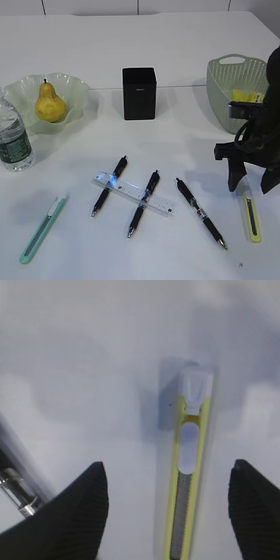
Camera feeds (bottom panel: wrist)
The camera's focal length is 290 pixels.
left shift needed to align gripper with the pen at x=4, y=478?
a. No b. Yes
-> b
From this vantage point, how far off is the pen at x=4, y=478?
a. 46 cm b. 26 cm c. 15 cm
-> c
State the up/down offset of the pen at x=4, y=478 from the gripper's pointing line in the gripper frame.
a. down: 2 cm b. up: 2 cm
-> a
